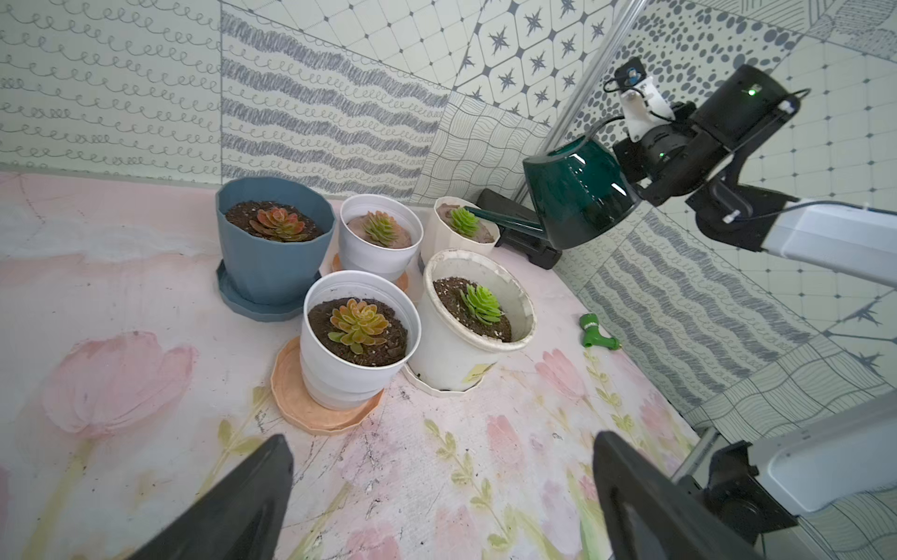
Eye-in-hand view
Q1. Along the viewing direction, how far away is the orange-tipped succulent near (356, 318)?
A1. 341 mm.

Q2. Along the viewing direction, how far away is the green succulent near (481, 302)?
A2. 437 mm.

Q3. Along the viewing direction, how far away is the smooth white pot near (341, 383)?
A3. 314 mm.

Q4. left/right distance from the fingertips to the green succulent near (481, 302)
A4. 54 mm to the right.

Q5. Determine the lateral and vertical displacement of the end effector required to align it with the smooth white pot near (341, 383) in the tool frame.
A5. 101 mm to the left; 147 mm down.

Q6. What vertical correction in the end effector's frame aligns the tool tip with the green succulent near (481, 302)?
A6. 144 mm down.

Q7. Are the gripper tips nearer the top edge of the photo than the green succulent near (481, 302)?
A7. No.

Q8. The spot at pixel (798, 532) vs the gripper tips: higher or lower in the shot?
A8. Lower.

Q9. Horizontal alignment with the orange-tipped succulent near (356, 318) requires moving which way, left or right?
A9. Left.

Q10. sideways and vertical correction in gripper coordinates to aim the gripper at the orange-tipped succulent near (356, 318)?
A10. 93 mm to the left; 107 mm down.

